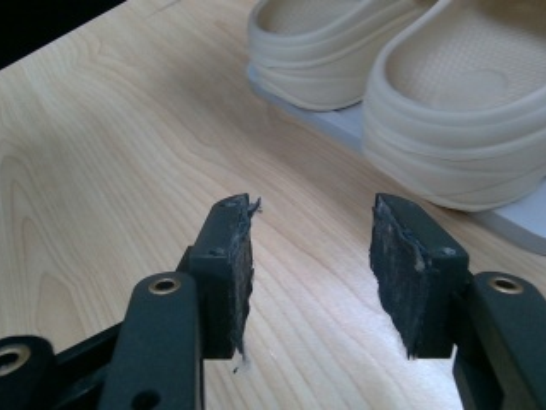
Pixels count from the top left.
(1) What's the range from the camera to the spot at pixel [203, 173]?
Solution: It's 24.2 cm away.
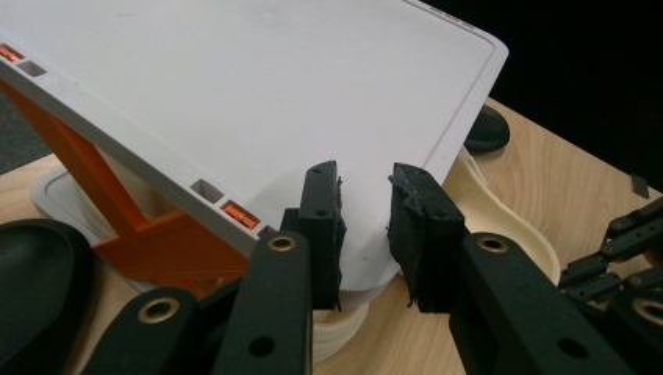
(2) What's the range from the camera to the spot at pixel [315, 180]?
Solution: It's 9.0 cm away.
